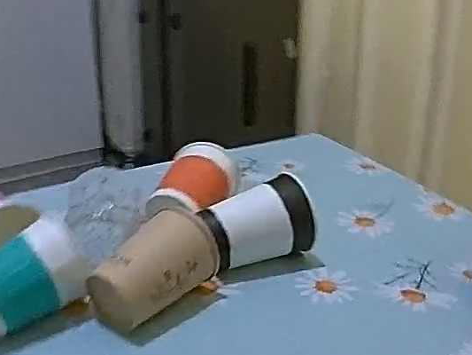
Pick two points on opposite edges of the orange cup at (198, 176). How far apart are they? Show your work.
Real span ≈ 8.0 cm
Opposite edges: (161, 180), (239, 172)
Apparent span = √((239 - 161)² + (180 - 172)²) = 78 px
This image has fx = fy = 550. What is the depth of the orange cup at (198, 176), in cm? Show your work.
Depth = focal length × real span / apparent span = 550 × 8.0 / 78 = 56.4 cm
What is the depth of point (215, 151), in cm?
54.1
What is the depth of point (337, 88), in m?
1.338
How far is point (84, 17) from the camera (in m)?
1.579
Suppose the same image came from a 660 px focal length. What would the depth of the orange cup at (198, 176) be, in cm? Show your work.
Depth = focal length × real span / apparent span = 660 × 8.0 / 78 = 67.7 cm
